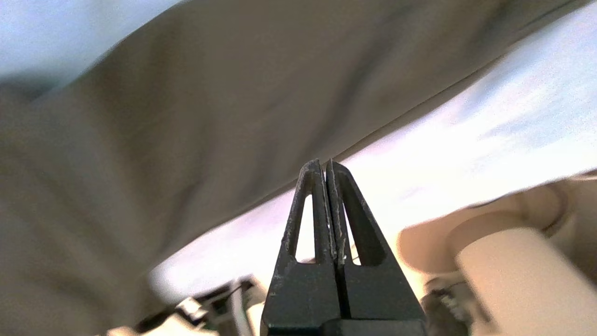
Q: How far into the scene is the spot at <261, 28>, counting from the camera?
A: 240 mm
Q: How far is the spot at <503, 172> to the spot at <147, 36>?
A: 365 mm
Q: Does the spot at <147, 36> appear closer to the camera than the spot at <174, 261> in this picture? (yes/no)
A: Yes
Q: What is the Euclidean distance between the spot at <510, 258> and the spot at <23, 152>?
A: 1256 mm
